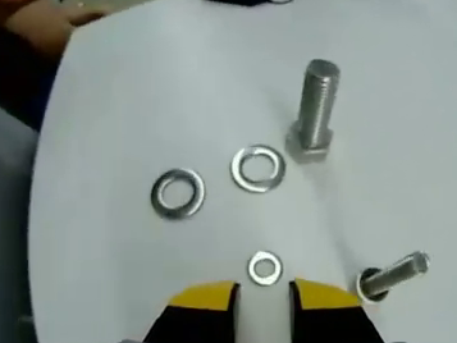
**Looking at this photo, what's the depth of the large bolt at 311,135? No need to be exact. Answer in a sentence.**
Seen from the camera, the large bolt at 311,135 lies at a depth of 168 millimeters.

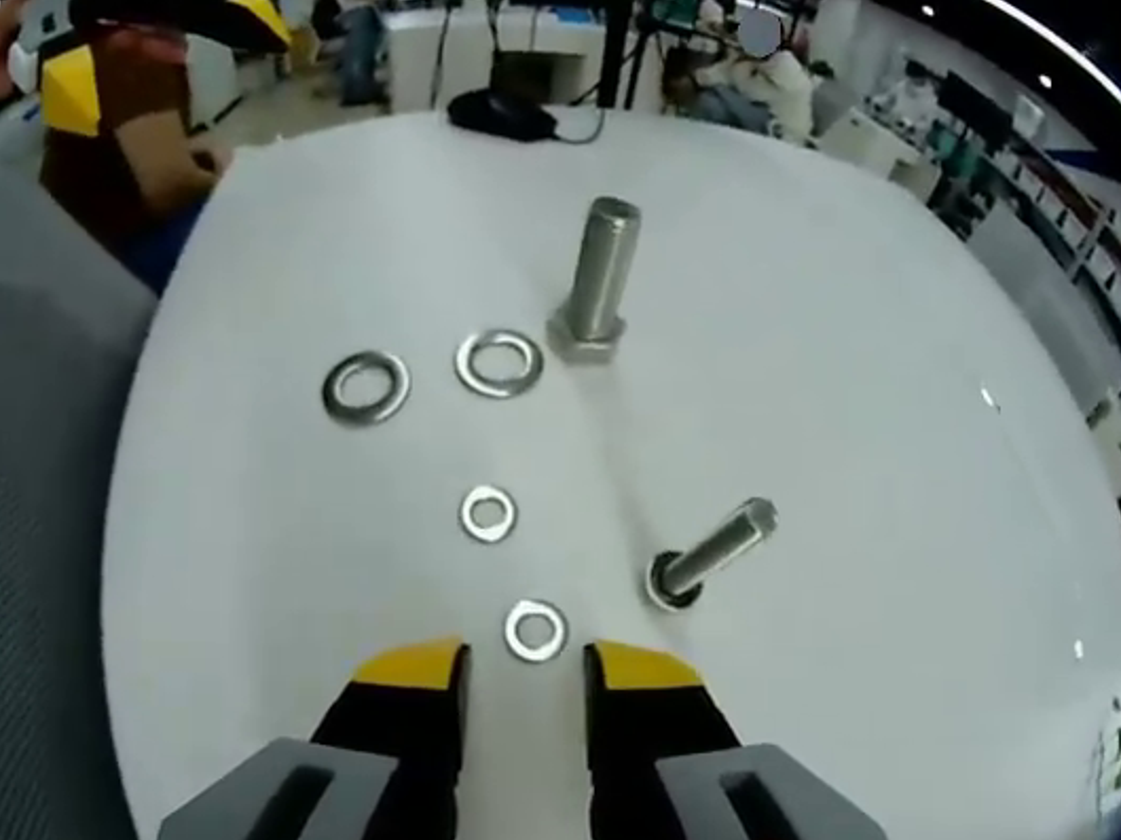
**Looking at this photo, what's the depth of the small washer at 489,339? No need to be exact. Answer in a sentence.**
Seen from the camera, the small washer at 489,339 lies at a depth of 187 millimeters.

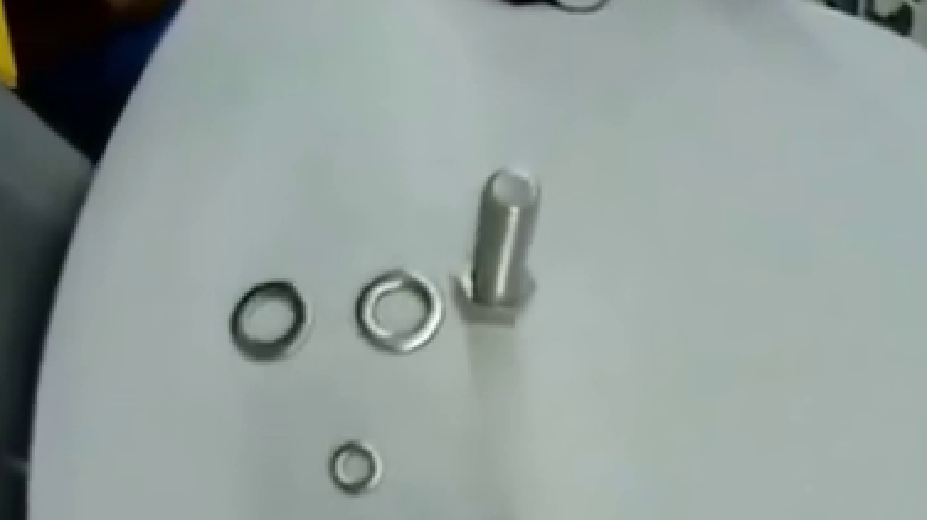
**Looking at this photo, what's the depth of the small washer at 395,284? No need to be exact. Answer in a sentence.**
Seen from the camera, the small washer at 395,284 lies at a depth of 215 millimeters.

